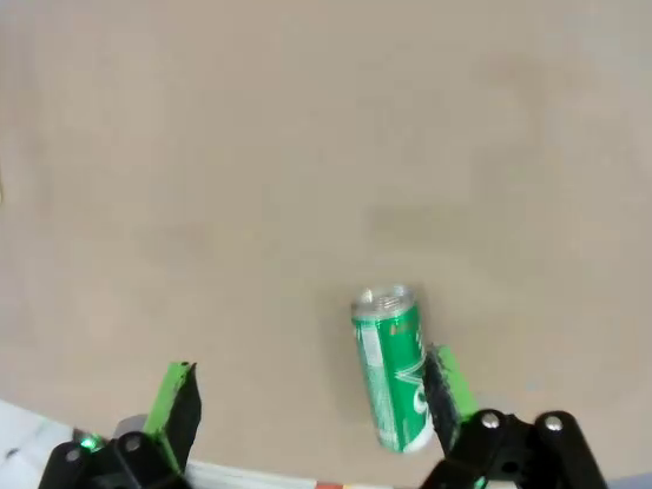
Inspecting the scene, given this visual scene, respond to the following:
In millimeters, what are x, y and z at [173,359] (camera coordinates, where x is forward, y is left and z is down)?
(419, 161, 123)

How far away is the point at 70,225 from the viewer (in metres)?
0.406

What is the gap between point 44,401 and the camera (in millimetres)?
517

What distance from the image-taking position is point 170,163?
35.6cm

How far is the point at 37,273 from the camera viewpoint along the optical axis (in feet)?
1.449

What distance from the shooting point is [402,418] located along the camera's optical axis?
318 millimetres

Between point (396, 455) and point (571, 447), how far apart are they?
34.0cm

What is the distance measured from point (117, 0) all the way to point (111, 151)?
0.149 metres

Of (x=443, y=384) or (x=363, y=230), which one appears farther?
(x=363, y=230)

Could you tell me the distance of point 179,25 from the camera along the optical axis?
1.039ft

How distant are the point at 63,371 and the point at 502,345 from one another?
535mm

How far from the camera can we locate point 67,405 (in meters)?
0.501

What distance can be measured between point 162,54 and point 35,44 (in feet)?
0.615

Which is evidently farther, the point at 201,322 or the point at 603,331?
the point at 201,322

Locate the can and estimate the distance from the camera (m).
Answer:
(392, 365), 0.308 m

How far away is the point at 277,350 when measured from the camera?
1.261 feet

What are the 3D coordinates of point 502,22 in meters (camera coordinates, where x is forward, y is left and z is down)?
(0.265, -0.131, -0.164)
